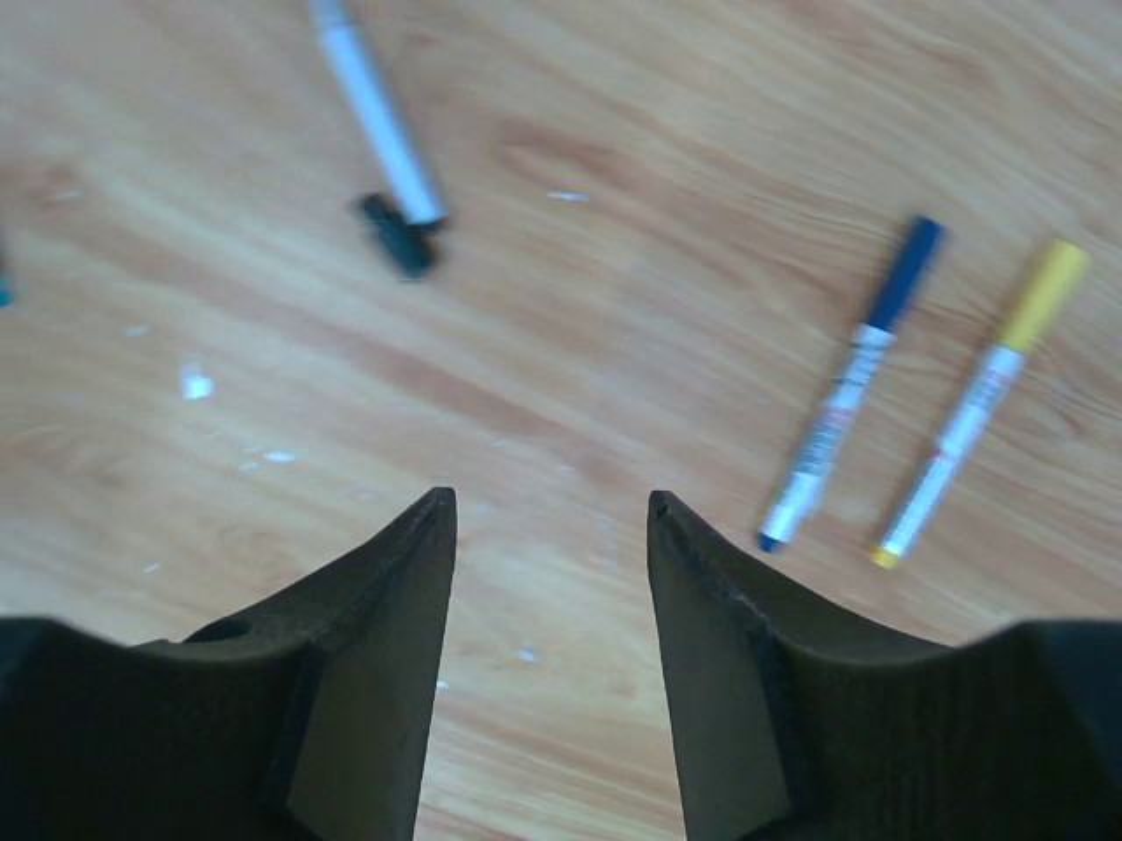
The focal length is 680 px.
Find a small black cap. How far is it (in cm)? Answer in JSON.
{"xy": [404, 240], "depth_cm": 23.8}
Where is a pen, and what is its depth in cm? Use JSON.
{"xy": [1058, 275], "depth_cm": 24.9}
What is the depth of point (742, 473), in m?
0.281
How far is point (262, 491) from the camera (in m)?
0.277
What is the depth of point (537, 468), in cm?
27.8
